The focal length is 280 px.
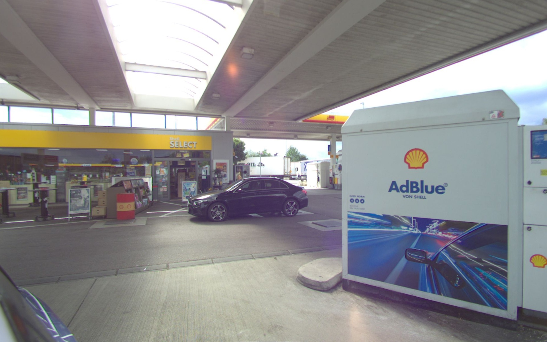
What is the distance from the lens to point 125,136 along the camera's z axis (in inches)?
601

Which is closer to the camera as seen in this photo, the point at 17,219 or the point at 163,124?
the point at 17,219

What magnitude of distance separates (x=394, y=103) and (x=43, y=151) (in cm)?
2049

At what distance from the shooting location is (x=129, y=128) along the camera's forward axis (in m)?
15.4

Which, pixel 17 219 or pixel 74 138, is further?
pixel 74 138

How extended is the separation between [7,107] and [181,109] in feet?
26.6

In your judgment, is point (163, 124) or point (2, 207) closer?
point (2, 207)

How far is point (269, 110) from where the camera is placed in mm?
16340

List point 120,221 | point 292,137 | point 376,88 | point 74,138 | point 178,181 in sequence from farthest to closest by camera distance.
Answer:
point 292,137 → point 178,181 → point 74,138 → point 120,221 → point 376,88

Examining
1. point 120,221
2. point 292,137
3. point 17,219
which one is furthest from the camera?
point 292,137

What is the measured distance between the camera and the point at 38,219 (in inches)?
401

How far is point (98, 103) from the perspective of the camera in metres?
14.0

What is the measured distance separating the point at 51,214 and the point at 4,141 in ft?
15.8

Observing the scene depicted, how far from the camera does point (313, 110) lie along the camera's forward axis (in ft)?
54.6

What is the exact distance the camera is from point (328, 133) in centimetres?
2571

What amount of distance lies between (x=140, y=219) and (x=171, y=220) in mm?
1060

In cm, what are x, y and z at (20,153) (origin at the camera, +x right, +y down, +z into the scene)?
(-1355, -88, 1546)

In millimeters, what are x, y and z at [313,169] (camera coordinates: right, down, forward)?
(4411, -63, 28397)

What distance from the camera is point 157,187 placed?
602 inches

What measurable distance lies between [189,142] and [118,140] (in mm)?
3665

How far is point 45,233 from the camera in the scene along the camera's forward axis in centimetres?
795

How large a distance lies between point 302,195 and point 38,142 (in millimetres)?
13105

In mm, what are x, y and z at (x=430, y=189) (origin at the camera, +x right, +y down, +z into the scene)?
(1746, 210, 3085)
